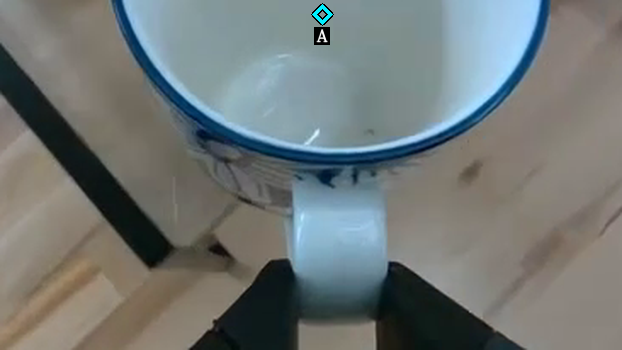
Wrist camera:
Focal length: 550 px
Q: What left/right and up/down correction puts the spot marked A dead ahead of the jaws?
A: left: 0 mm, up: 49 mm
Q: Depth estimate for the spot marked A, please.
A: 149 mm
